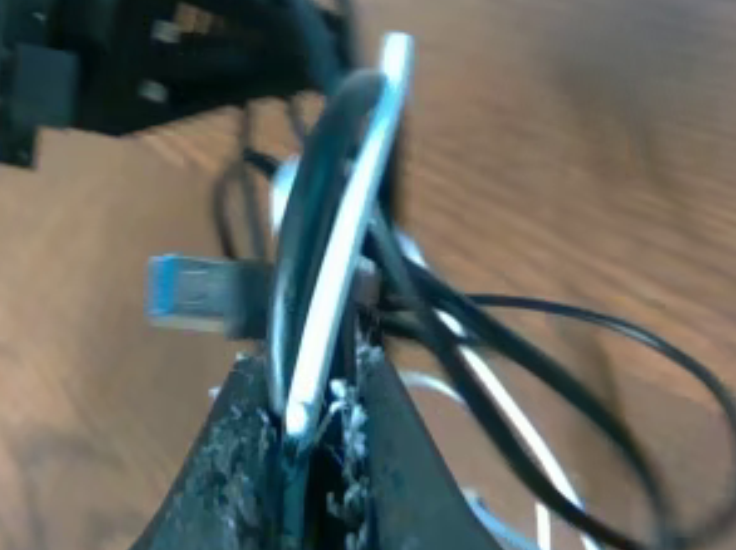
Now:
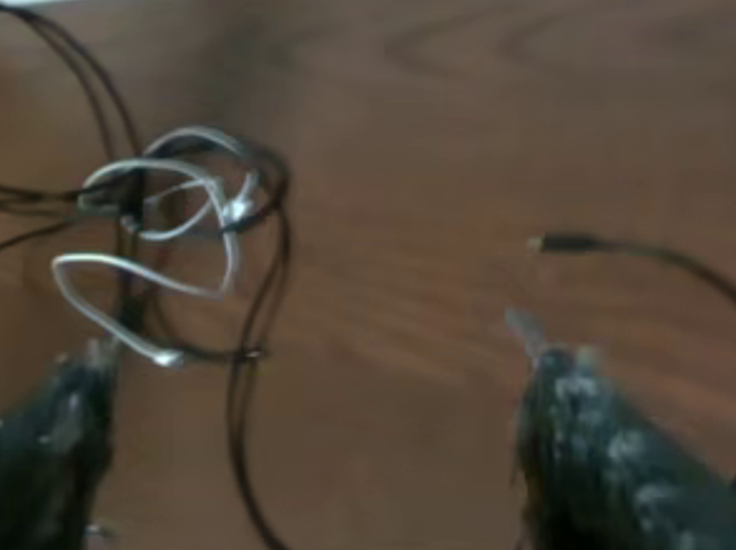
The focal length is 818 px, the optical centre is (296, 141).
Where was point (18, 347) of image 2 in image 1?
[175, 234]
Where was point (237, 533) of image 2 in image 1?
hidden
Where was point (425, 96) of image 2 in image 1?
[711, 27]
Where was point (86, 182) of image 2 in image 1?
hidden
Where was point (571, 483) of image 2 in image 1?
on the gripper
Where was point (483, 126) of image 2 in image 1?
out of view
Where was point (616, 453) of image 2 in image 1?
on the gripper
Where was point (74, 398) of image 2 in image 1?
on the gripper
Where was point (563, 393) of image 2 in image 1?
on the gripper
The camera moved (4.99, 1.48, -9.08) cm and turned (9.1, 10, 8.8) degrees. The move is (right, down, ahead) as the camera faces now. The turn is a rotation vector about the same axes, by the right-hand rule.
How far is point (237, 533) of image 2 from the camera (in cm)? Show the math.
Match in image 1: hidden, so can't triangulate
Depth ≈ 44.6 cm
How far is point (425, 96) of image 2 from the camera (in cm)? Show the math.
Match in image 1: (711, 27)
Lens distortion: small
Corrected for the turn = (711, 27) rotated by (-9.1, -10, -8.8) degrees = (530, 114)
Shift in x = 530 - 425 = 105 px
Pixels from centre = 530 - 296 = 234 px
Depth = (focal length × move right - pixels from centre × move ahead) / shift = (818 × 4.99 - 234 × (-9.08)) / 105 = (4081.82 - (-2124.72)) / 105 = 6206.54 / 105 = 59.1 cm
